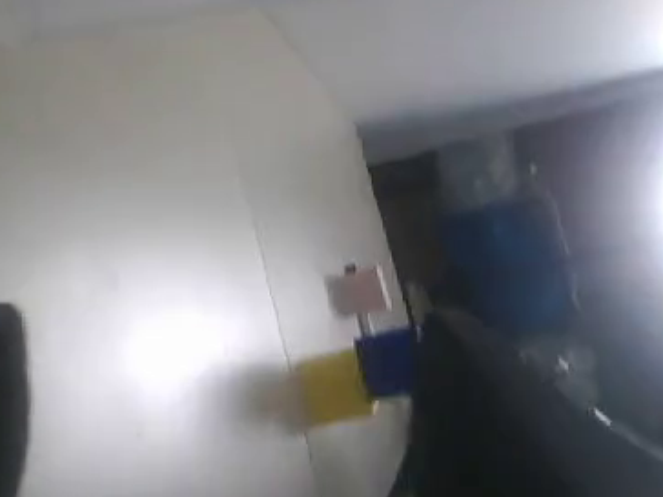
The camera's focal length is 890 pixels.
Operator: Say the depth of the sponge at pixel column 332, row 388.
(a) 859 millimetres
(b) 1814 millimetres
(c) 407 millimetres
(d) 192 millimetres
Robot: a
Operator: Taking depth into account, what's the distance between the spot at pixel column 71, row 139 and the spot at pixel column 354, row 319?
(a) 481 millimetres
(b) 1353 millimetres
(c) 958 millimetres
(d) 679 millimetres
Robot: d
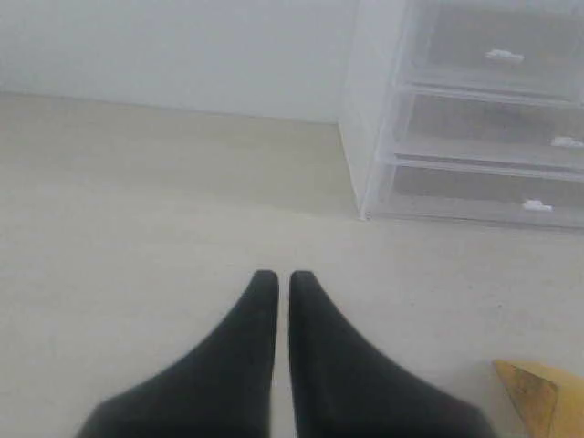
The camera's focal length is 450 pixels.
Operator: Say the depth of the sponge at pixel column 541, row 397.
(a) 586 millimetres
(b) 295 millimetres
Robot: b
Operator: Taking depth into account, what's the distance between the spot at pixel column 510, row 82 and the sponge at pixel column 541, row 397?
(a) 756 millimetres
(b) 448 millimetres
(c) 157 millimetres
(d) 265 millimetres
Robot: d
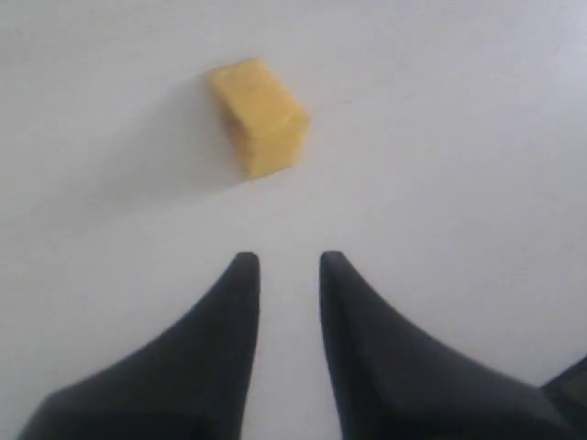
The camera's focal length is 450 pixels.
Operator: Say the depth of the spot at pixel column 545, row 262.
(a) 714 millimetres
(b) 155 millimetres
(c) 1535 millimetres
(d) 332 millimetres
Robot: d
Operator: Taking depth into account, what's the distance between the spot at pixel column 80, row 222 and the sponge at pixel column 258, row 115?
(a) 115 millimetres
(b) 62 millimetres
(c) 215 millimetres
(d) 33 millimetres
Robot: a
